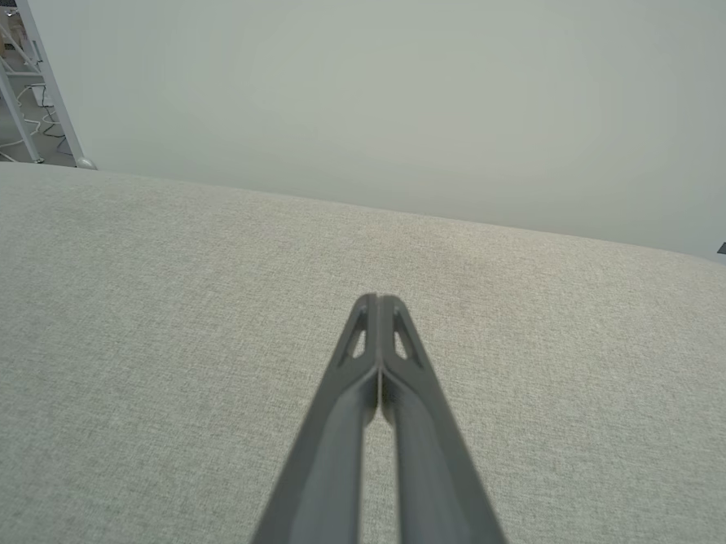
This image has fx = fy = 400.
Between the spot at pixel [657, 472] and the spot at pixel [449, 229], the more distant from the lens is the spot at pixel [449, 229].
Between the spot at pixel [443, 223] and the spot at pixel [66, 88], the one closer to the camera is the spot at pixel [443, 223].
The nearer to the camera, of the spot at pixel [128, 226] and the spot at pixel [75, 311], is the spot at pixel [75, 311].
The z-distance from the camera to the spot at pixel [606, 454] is 22.9 centimeters.
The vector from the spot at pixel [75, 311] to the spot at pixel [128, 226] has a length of 11.8 centimeters.
